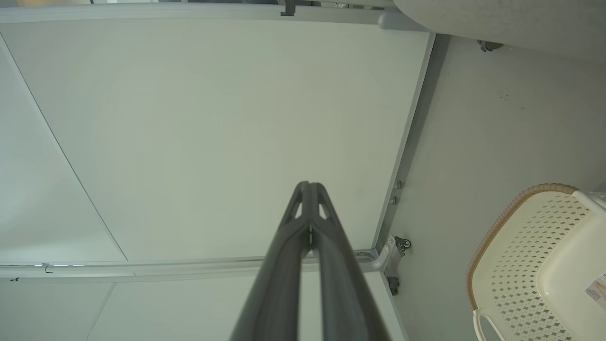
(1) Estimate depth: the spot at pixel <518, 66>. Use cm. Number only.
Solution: 47
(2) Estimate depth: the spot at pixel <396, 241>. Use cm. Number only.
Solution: 92
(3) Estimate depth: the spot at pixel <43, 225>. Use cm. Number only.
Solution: 91
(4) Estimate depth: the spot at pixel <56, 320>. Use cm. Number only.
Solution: 84
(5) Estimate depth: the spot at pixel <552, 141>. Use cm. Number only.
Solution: 41
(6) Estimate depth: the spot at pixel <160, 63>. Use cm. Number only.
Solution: 64
